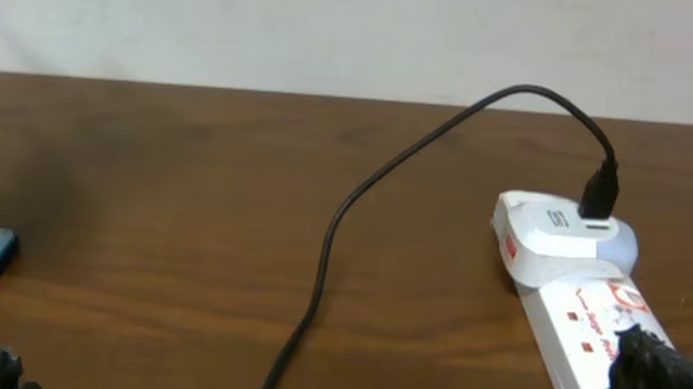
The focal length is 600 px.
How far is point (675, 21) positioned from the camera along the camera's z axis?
572 millimetres

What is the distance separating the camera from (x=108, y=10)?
0.566 m

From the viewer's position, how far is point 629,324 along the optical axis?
0.321 metres

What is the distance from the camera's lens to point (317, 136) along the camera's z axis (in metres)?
0.536

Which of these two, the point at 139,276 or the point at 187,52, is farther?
the point at 187,52

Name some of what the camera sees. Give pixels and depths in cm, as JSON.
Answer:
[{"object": "charger", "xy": [562, 240], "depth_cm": 33.4}, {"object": "power strip", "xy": [578, 298], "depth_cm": 33.4}]

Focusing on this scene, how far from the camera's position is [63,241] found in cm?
37.6

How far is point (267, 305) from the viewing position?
0.345 metres

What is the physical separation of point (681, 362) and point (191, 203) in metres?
0.378

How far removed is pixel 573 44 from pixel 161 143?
39.7cm

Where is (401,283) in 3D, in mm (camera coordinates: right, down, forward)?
(33, 55, 373)

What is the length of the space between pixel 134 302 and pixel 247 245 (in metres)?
0.084

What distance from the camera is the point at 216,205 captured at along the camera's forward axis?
1.403ft

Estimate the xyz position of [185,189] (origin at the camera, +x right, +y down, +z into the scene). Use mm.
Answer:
(-123, -4, 443)

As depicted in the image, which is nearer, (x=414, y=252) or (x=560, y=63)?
(x=414, y=252)

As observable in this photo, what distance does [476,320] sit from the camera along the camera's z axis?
1.156ft

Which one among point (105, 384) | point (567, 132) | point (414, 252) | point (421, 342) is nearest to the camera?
point (105, 384)

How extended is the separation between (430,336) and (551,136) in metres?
0.310
